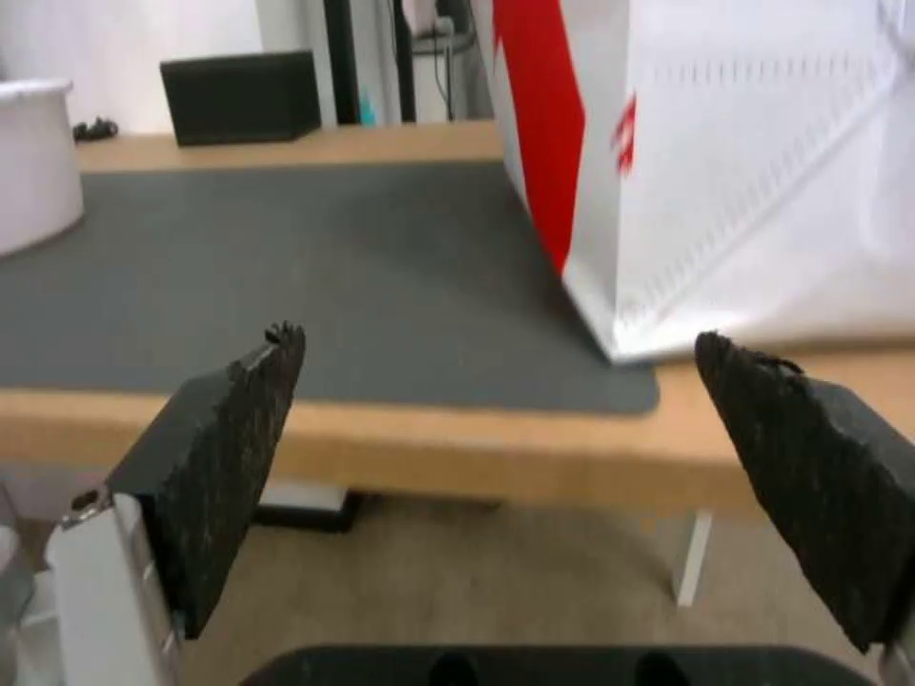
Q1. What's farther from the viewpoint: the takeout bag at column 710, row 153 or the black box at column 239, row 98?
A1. the black box

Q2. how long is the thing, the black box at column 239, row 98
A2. around 23.4cm

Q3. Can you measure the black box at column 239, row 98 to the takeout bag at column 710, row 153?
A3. around 72.6cm

